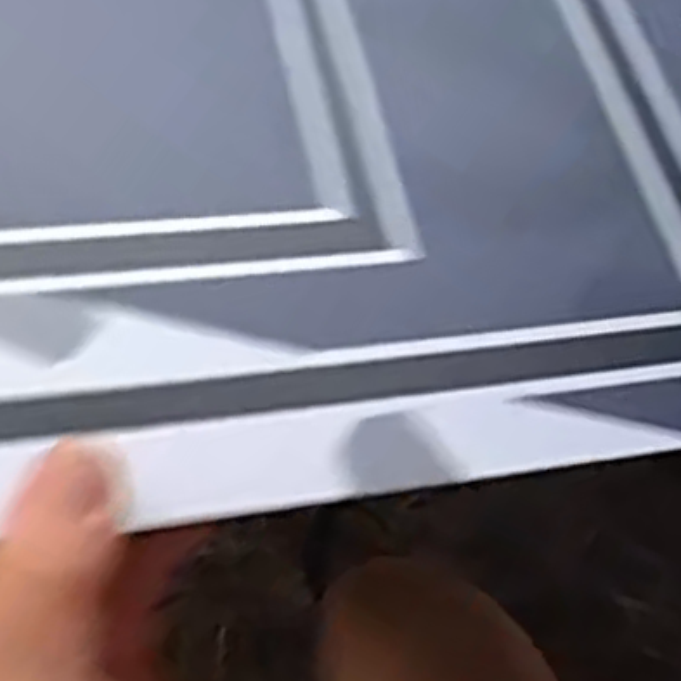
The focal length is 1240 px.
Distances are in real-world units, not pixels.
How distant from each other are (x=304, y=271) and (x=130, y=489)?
0.069 metres

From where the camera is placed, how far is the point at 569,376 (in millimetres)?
284

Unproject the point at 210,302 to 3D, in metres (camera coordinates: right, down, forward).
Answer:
(-0.030, -0.009, 0.283)

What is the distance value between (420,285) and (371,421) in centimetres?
4.0

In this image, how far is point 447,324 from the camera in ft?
0.949

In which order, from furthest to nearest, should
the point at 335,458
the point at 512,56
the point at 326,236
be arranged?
the point at 512,56, the point at 326,236, the point at 335,458

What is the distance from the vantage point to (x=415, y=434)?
0.892ft

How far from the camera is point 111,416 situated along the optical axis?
26.6 centimetres

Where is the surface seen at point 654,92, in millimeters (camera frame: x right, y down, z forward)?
(88, -70, 342)

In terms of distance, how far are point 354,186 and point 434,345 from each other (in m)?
0.049

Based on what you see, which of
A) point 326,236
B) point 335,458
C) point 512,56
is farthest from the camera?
point 512,56

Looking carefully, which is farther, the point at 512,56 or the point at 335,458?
the point at 512,56

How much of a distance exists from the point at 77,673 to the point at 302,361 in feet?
0.275

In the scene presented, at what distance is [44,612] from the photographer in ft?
0.753

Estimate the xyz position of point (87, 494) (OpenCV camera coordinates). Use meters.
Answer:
(-0.050, 0.030, 0.247)

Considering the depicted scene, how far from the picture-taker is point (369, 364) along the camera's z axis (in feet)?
0.922

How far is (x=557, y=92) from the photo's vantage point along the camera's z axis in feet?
1.096

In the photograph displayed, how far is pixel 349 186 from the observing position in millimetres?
307

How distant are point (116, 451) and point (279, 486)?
34mm

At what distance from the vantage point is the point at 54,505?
9.53 inches

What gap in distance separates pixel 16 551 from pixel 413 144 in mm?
147
